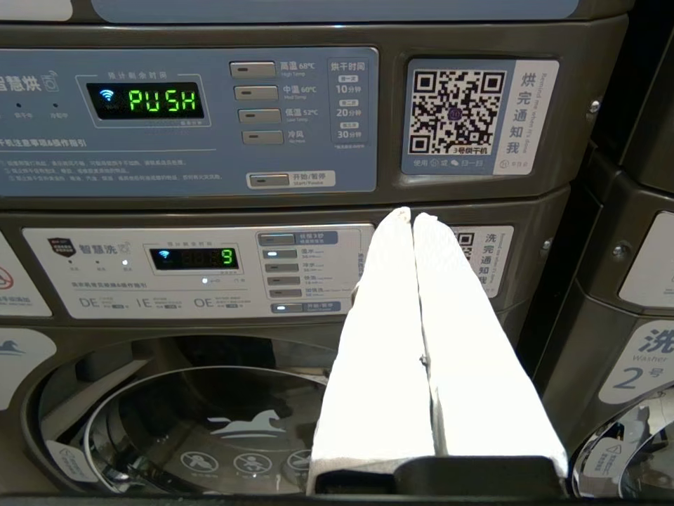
Teleop here, how wide is the QR sticker seen at (458, 95) so I can set the jaws?
Answer:
roughly 2.4 in
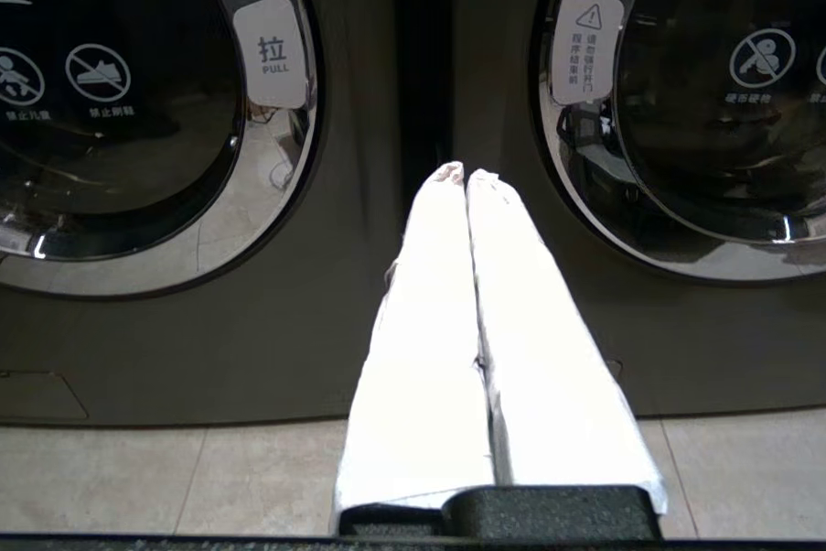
Teleop here, how wide is the white label seen at (269, 41) so I can set the jaws?
Answer:
roughly 2.0 in
